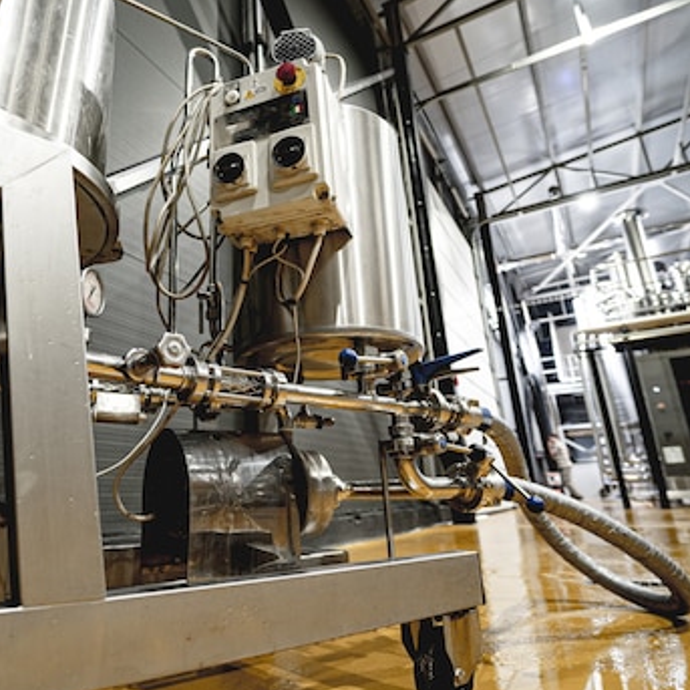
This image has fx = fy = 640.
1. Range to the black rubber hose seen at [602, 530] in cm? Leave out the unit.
152
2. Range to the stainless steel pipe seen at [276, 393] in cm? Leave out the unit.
120
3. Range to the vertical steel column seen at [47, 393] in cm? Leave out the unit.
77
